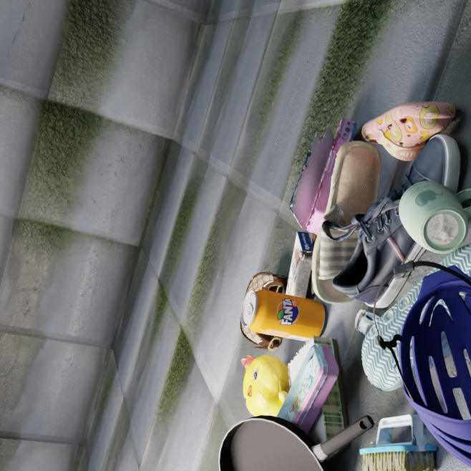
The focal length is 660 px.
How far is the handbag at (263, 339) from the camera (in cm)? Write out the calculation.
Edges: (265, 271), (259, 348)
Real span across the view ≈ 16.5 cm
Span in pixels = √((265 - 259)² + (348 - 271)²) = 77 px
Depth = focal length · real span / span in pixels = 660 · 16.5 / 77 = 141.4 cm
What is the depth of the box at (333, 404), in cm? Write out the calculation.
Edges: (311, 338), (325, 440)
Real span across the view ≈ 17.6 cm
Span in pixels = √((325 - 311)² + (440 - 338)²) = 103 px
Depth = focal length · real span / span in pixels = 660 · 17.6 / 103 = 112.8 cm
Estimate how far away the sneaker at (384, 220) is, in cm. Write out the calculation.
Edges: (445, 134), (350, 298)
Real span across the view ≈ 28.5 cm
Span in pixels = √((445 - 350)² + (298 - 134)²) = 190 px
Depth = focal length · real span / span in pixels = 660 · 28.5 / 190 = 99.0 cm
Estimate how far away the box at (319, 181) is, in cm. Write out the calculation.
Edges: (344, 117), (304, 230)
Real span across the view ≈ 22.3 cm
Span in pixels = √((344 - 304)² + (230 - 117)²) = 120 px
Depth = focal length · real span / span in pixels = 660 · 22.3 / 120 = 122.7 cm
